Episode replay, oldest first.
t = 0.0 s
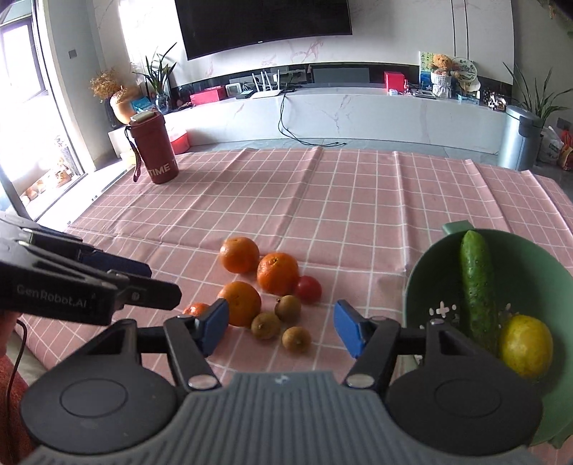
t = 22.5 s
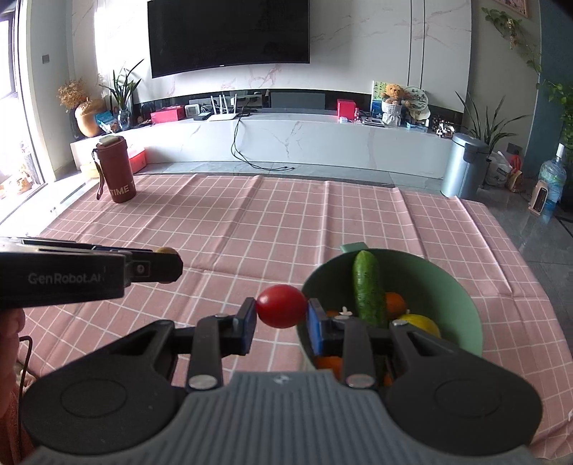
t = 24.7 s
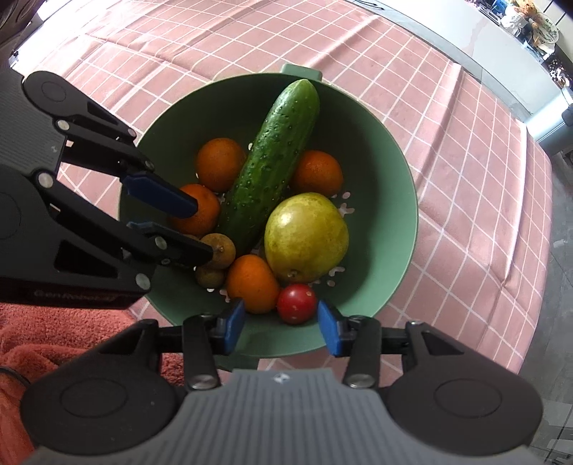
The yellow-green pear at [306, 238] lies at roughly 17.2 centimetres from the camera.
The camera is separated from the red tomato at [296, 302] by 17.6 centimetres.
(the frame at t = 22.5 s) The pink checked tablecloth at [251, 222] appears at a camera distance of 50.9 centimetres.
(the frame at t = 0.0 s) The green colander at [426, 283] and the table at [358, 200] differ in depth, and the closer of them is the green colander.
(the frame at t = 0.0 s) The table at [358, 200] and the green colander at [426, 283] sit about 22.4 centimetres from each other.
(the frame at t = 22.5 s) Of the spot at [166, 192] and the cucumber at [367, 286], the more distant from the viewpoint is the spot at [166, 192].
